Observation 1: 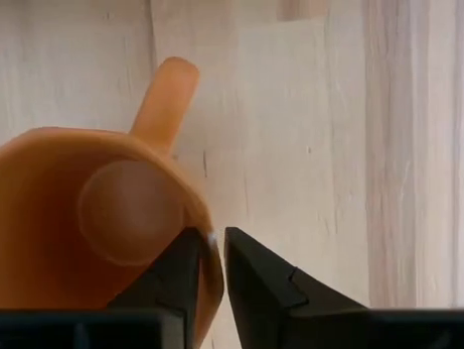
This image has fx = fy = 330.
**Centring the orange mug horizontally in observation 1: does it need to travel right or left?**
right

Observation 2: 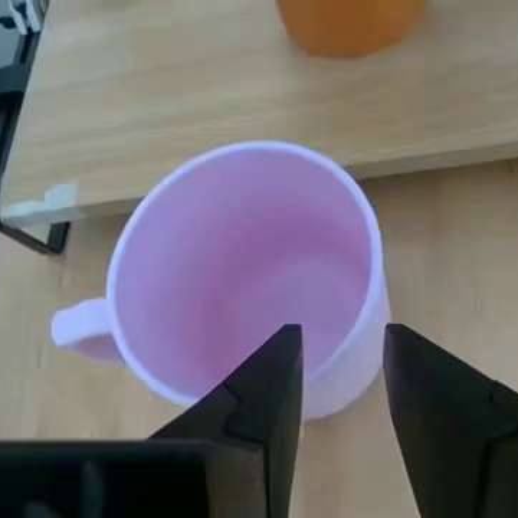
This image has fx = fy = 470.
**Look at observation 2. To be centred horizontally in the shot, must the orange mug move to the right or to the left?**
left

